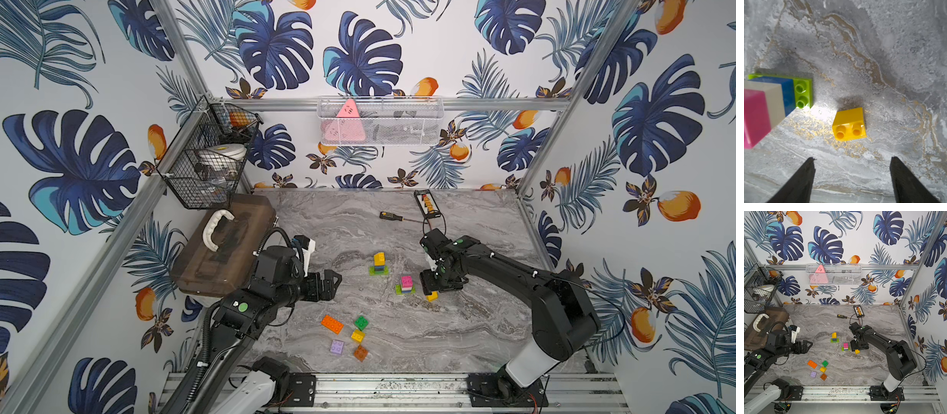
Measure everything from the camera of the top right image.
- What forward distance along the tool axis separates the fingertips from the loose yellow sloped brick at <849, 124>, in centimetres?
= 2.7
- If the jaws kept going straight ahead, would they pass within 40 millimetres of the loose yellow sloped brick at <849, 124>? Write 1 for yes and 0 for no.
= 1
